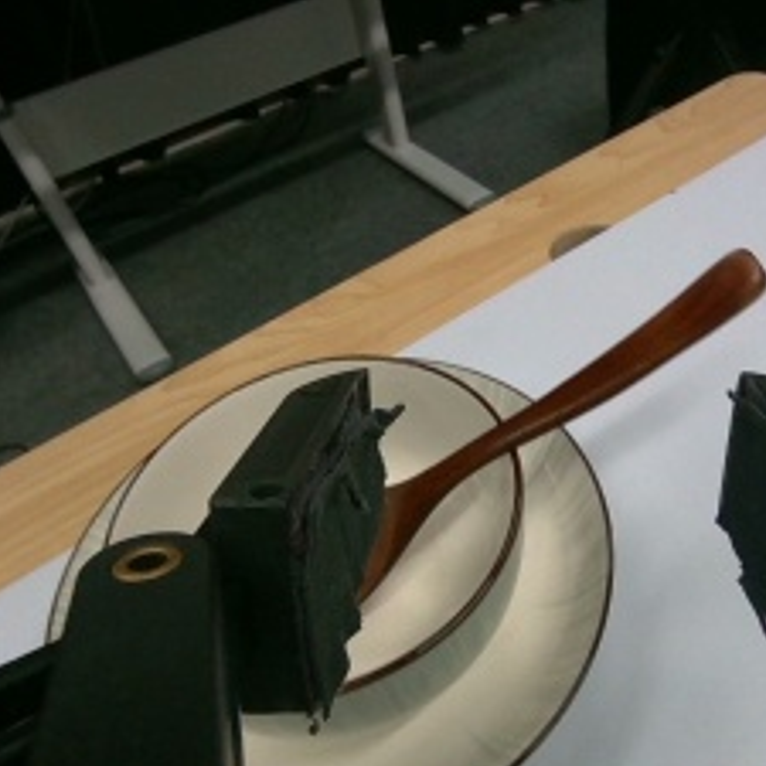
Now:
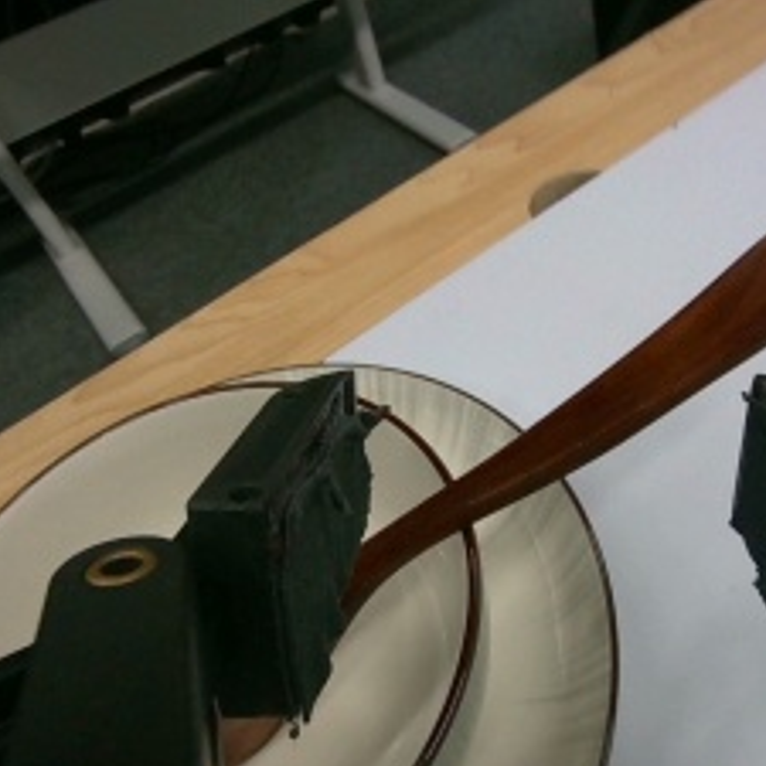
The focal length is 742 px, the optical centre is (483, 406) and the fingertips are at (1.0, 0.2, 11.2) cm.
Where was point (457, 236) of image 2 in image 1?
[489, 272]
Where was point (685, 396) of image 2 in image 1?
[666, 359]
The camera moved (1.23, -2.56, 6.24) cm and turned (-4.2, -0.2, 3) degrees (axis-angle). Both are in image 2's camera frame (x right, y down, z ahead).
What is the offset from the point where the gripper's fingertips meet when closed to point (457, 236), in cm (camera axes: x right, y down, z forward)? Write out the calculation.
Same point in image 1: (489, 272)
Lens distortion: small
With the camera's turn undone = (489, 272) rotated by (4.2, 0.2, -3) degrees = (483, 215)
Parallax in x = 483 - 457 = 26 px
Pixels from centre = 483 - 483 = 0 px
Depth = (focal length * move right - pixels from centre * move ahead) / parallax = (742 * 1.23 - 0 * 6.24) / 26 = (912.66 - 0) / 26 = 912.66 / 26 = 35.1 cm
Right of the camera = (x - centre x) * depth / focal length = (457 - 483) * 35.1 / 742 = -1.2 cm
Down from the camera = (y - centre y) * depth / focal length = (236 - 406) * 35.1 / 742 = -8.0 cm
Offset = (right, down, depth) - fingertips = (-1.2, -8.0, 35.1) - (1.0, 0.2, 11.2) = (-2.2, -8.2, 23.9) cm
Is that point where the fingertips would close? no
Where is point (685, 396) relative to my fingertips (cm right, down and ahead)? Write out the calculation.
Same point in image 1: (666, 359)
Lens distortion: small
With the camera's turn undone = (666, 359) rotated by (4.2, 0.2, -3) degrees = (666, 294)
Parallax in y = 294 - 396 = -102 px
Pixels from centre = 294 - 406 = -112 px
Depth = (focal length * move down - pixels from centre * move ahead) / parallax = (742 * (-2.56) - (-112) * 6.24) / (-102) = (-1899.52 - (-698.88)) / (-102) = -1200.64 / (-102) = 11.8 cm
Right of the camera = (x - centre x) * depth / focal length = (685 - 483) * 11.8 / 742 = 3.2 cm
Down from the camera = (y - centre y) * depth / focal length = (396 - 406) * 11.8 / 742 = -0.2 cm
Offset = (right, down, depth) - fingertips = (3.2, -0.2, 11.8) - (1.0, 0.2, 11.2) = (2.2, -0.4, 0.6) cm
Is that point where the fingertips would close? maybe
